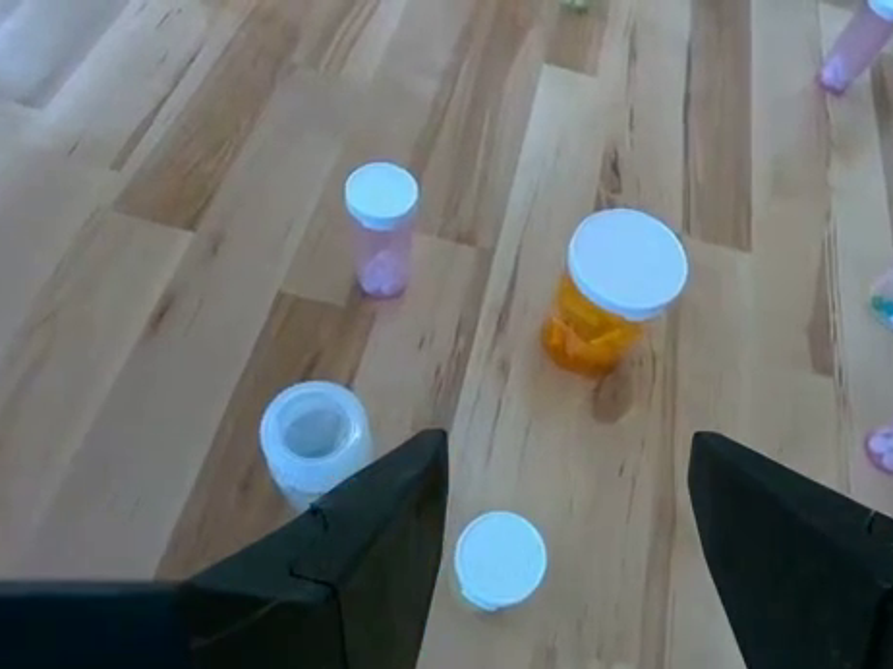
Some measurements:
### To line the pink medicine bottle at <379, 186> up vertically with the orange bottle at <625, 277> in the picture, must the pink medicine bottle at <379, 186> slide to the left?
no

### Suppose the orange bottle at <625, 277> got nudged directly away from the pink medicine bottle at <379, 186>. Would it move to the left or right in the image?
right

